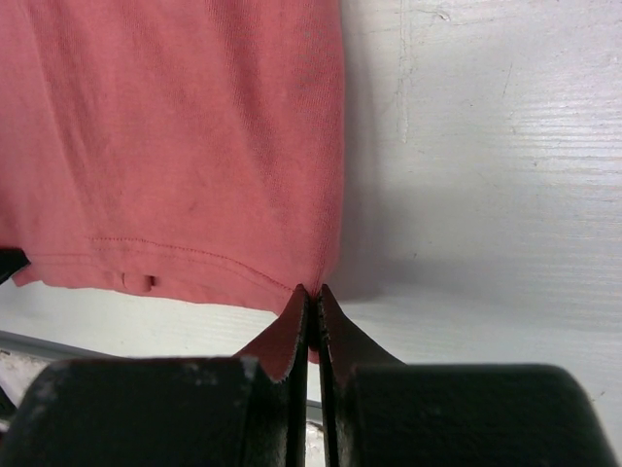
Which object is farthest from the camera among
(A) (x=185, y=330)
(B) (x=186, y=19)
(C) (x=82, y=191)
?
(A) (x=185, y=330)

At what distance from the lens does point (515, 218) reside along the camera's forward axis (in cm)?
13.1

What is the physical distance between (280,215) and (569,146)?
0.101 m

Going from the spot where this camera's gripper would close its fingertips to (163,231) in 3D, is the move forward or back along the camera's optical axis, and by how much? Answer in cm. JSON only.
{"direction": "forward", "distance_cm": 3.6}

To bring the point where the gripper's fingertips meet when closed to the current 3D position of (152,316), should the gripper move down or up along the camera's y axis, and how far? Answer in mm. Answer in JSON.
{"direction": "down", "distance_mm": 29}

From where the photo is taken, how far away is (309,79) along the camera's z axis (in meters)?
0.128

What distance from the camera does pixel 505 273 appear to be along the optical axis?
0.140 metres

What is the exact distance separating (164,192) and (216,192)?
2.8cm

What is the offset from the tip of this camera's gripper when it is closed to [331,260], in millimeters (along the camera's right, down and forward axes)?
(7, -10, 4)

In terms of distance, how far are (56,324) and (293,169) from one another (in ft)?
0.800

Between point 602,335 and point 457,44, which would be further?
point 602,335

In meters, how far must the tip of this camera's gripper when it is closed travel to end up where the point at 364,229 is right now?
0.030

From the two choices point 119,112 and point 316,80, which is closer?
point 316,80

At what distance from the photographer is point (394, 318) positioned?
0.167 meters

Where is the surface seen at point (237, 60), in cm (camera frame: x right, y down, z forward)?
(-2.9, -6.3, 13.5)

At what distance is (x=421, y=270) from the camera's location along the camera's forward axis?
0.501 feet

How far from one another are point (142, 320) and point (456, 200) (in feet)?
0.653

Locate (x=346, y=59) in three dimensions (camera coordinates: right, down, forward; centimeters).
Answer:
(0.9, -6.0, 12.7)

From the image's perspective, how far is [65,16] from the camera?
15.3 cm

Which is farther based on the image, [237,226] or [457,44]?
[237,226]

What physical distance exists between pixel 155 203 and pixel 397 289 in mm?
118

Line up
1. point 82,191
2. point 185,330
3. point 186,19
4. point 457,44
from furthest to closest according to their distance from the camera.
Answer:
point 185,330, point 82,191, point 186,19, point 457,44

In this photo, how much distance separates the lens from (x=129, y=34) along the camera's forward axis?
0.479ft

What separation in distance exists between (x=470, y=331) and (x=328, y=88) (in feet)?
0.361

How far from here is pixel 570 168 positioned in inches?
4.65

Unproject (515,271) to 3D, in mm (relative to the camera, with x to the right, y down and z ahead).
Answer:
(72, 12, 139)

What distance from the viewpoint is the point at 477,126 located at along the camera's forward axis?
122 mm
